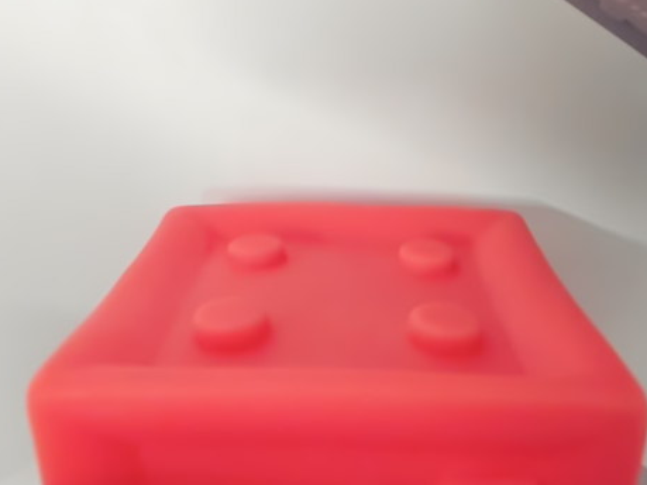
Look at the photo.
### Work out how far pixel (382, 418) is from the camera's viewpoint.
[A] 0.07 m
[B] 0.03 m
[A] 0.07 m

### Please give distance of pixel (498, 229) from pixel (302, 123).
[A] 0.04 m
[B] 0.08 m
[A] 0.04 m

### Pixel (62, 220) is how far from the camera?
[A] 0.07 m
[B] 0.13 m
[B] 0.13 m

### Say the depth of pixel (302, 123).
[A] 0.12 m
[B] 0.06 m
[A] 0.12 m

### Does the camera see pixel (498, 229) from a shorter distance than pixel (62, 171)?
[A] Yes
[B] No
[A] Yes

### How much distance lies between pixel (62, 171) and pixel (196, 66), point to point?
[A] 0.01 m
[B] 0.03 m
[B] 0.03 m

